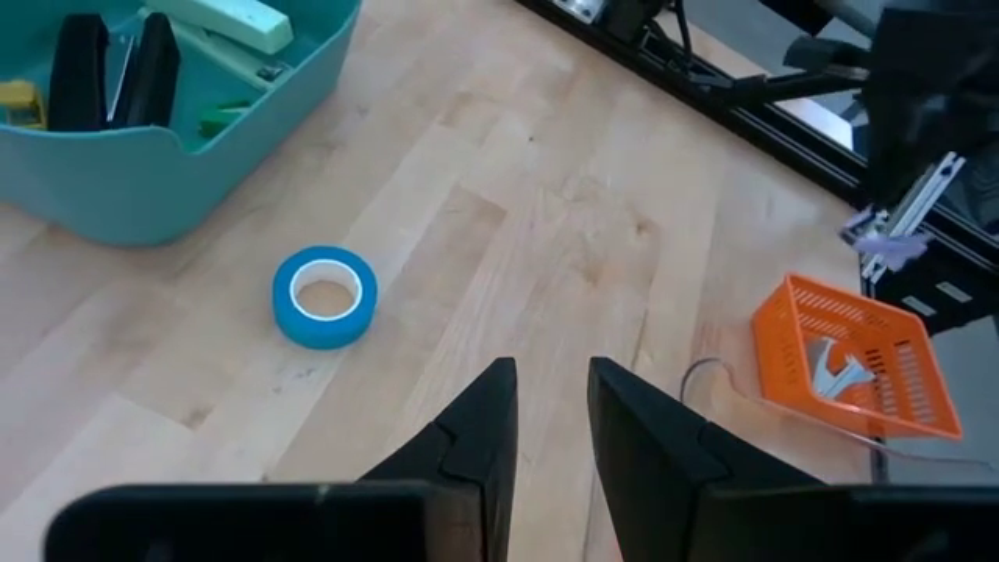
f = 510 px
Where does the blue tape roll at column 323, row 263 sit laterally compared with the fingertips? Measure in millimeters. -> 125 mm to the left.
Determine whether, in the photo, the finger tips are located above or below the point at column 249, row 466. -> Above.
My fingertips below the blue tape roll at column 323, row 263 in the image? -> Yes.
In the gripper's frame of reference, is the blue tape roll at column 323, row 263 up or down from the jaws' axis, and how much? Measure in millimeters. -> 40 mm down.
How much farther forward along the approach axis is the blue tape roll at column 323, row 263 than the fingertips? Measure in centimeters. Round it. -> 21 cm.
